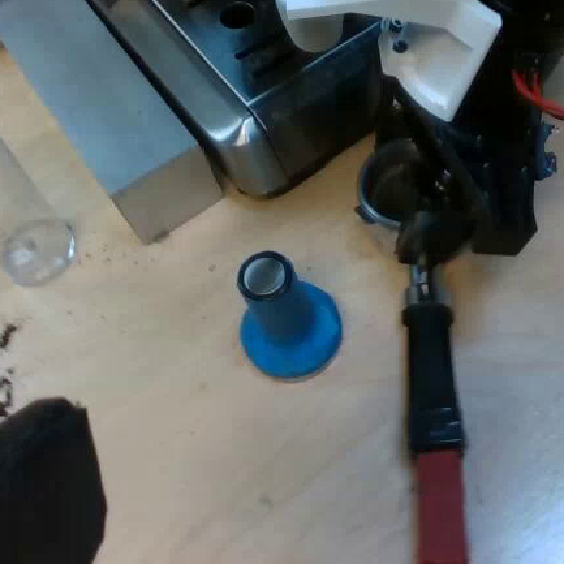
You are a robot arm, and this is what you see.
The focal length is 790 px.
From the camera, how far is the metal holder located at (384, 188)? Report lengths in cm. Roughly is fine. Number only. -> 40
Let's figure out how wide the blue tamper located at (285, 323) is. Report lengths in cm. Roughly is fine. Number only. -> 5
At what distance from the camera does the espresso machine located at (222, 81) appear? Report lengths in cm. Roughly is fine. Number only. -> 41
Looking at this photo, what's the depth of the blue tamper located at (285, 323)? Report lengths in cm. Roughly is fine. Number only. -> 36
